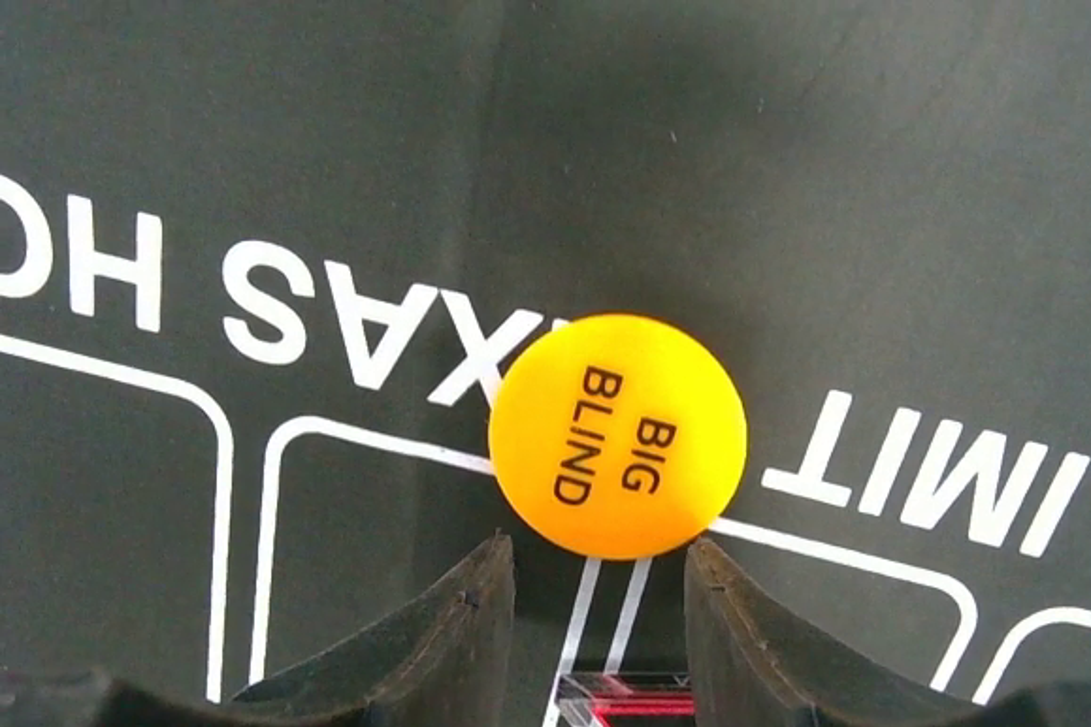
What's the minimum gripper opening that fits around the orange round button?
4.9 cm
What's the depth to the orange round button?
13.8 cm
